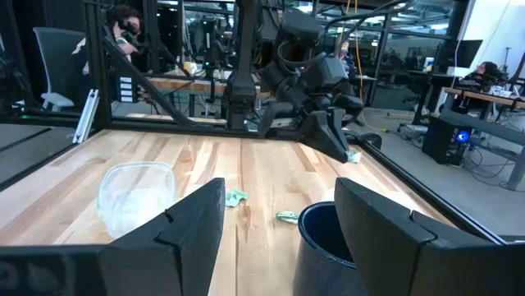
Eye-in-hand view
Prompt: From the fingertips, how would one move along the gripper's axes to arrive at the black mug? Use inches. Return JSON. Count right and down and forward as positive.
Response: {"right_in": 1.4, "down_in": 3.6, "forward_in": 1.7}

